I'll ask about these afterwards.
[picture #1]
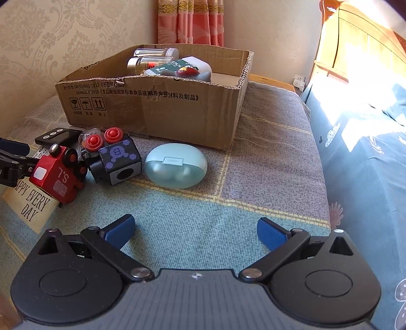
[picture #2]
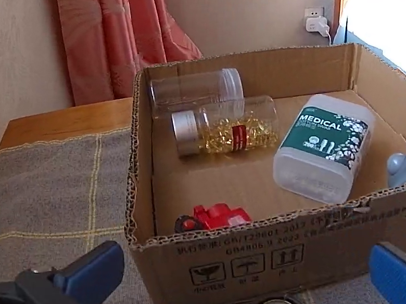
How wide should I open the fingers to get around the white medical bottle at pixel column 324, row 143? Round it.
approx. 6 cm

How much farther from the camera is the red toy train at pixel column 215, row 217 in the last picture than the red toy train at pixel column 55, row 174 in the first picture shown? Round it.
13 cm

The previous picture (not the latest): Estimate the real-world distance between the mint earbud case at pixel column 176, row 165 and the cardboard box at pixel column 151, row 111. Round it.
approx. 7 cm

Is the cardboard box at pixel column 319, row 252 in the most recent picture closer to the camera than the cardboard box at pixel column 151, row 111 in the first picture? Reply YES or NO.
NO

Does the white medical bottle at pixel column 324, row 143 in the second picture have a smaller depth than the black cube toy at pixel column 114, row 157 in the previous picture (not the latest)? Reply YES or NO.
NO

